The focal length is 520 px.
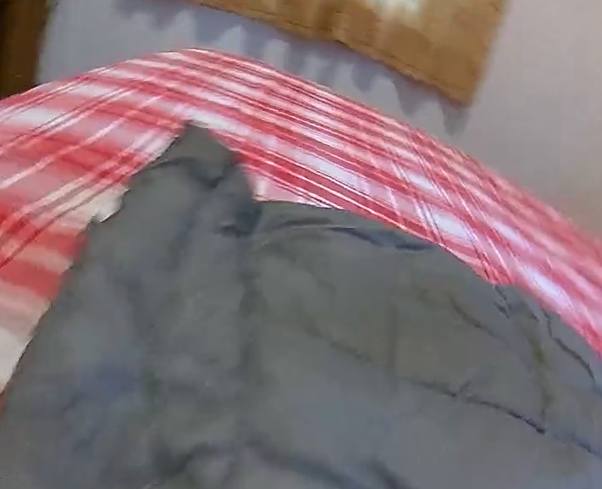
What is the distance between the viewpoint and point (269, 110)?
2.776ft

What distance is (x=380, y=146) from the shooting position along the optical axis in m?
0.940

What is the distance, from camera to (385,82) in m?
2.276

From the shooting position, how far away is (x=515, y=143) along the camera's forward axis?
2.311m

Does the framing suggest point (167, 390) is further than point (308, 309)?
No

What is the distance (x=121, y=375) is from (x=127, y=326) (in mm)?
23

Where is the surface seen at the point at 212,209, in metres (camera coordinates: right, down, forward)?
(-0.047, -0.019, 0.280)

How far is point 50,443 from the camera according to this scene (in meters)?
0.134

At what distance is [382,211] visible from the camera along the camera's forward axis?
60.3 cm

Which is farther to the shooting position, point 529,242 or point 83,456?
point 529,242

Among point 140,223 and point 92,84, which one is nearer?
point 140,223

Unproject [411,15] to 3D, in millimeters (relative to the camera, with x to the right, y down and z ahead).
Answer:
(523, -1006, 2084)

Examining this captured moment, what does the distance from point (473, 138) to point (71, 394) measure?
7.955ft

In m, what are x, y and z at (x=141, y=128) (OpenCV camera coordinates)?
(-0.163, -0.132, 0.541)

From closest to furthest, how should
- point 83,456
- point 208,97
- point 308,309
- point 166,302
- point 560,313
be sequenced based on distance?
point 83,456 < point 166,302 < point 308,309 < point 560,313 < point 208,97

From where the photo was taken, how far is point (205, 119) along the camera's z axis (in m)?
0.650

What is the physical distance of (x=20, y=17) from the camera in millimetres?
1885

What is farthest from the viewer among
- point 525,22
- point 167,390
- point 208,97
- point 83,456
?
point 525,22

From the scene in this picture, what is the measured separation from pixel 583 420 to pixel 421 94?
2.186 m

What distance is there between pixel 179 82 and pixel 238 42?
5.094 ft

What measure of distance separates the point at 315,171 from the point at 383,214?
98 mm

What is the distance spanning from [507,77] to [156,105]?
202.3cm

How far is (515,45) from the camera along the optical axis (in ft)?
6.964
